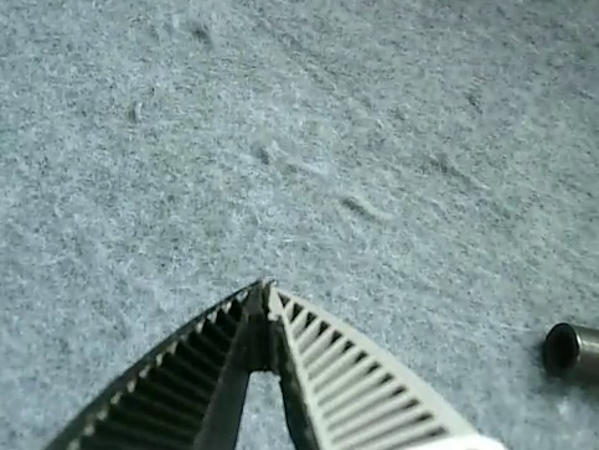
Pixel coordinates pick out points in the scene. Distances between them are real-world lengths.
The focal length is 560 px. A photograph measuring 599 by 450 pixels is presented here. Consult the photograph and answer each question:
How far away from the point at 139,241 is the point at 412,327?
91 mm

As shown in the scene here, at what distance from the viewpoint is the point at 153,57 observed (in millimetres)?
199

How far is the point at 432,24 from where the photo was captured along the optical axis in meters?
0.237

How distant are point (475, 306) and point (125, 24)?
159 millimetres

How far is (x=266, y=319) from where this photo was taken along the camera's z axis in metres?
0.121

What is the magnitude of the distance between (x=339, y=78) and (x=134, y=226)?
0.096m

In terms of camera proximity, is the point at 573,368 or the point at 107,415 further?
the point at 573,368

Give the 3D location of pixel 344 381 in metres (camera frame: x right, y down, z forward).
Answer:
(0.008, 0.027, 0.098)

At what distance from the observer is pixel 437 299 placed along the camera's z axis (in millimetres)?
189

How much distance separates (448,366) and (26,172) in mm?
146

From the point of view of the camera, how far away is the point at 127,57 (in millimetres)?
197

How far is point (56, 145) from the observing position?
17.9cm

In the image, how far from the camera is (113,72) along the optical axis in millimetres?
193

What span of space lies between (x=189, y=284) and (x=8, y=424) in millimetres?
59

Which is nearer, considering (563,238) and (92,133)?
(92,133)

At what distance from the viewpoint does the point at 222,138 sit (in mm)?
193

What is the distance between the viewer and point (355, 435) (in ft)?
0.285

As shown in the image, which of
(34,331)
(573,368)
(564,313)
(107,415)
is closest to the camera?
(107,415)

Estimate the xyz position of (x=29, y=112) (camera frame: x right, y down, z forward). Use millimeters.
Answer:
(-87, -36, 181)

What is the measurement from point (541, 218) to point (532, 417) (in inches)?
2.86

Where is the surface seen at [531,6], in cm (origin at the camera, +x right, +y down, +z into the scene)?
(10.6, -10.0, 25.6)

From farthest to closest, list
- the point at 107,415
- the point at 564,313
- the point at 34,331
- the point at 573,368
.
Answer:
the point at 564,313 → the point at 573,368 → the point at 34,331 → the point at 107,415
